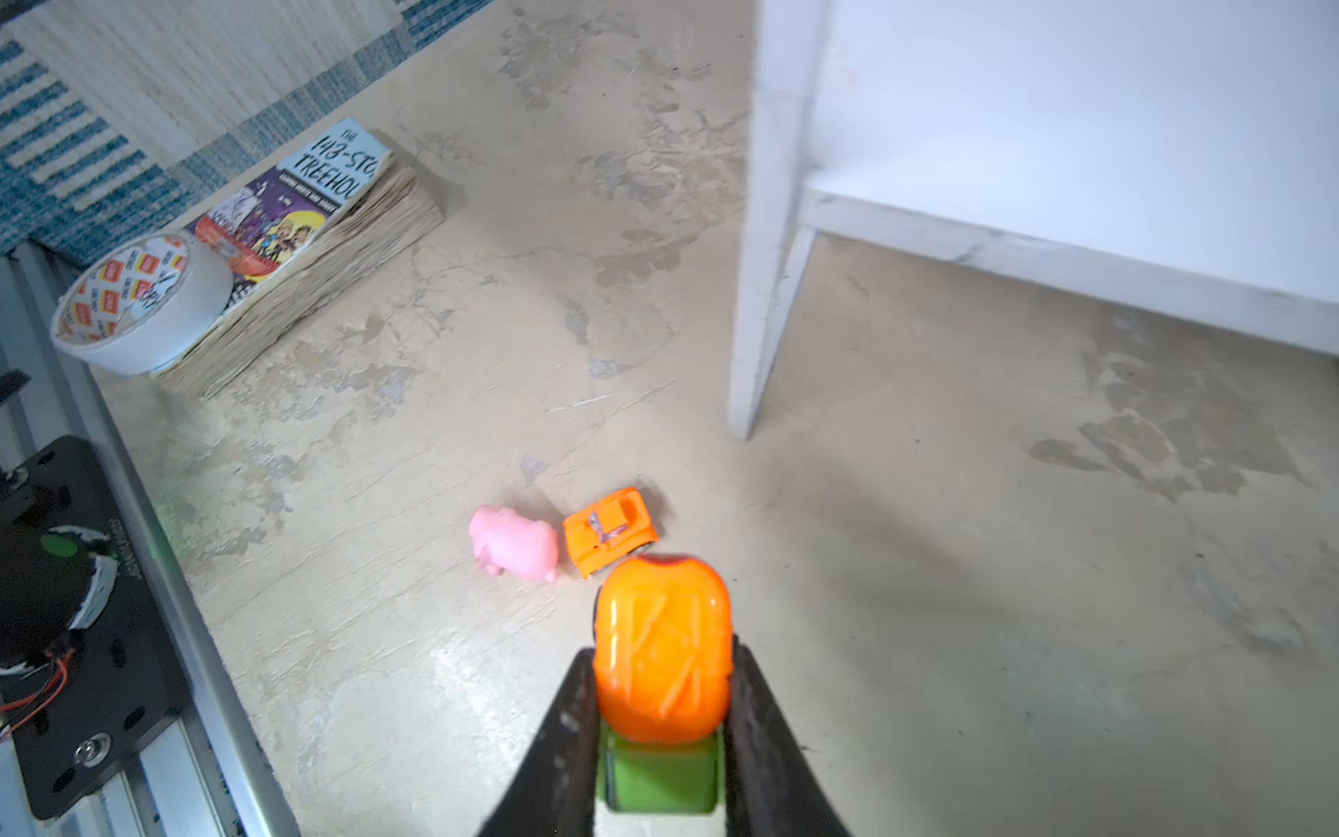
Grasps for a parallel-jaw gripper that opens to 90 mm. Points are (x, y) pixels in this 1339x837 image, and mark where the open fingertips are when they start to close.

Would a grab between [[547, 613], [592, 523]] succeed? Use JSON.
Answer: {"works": false, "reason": "slips"}

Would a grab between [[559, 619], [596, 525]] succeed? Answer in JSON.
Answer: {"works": false, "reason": "slips"}

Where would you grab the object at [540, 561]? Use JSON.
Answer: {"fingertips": [[506, 598], [541, 501]]}

